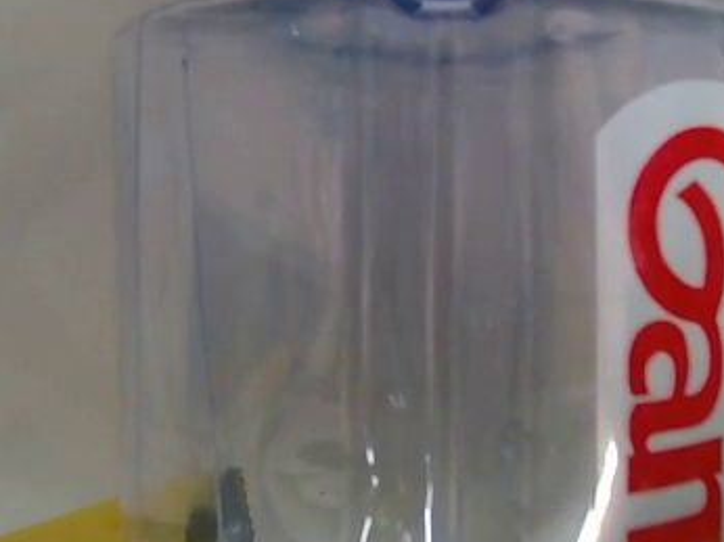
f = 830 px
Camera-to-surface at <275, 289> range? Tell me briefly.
Approximately 6.1 cm.

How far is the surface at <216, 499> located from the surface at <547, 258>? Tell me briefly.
That's roughly 3.1 cm.

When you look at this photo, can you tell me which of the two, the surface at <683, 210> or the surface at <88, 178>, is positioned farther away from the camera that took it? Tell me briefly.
The surface at <88, 178>, it's more distant.

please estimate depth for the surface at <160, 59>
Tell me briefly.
6.4 cm.

